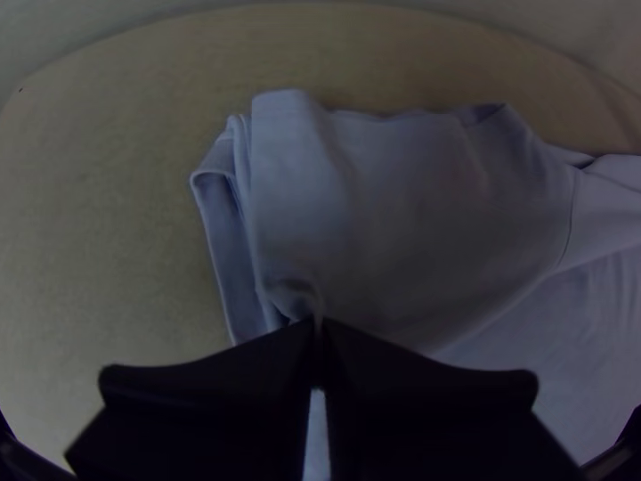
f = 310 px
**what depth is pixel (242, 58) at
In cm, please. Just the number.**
20.0

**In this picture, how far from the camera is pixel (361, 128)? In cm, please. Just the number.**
16.4

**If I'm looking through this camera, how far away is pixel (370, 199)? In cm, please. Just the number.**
15.0

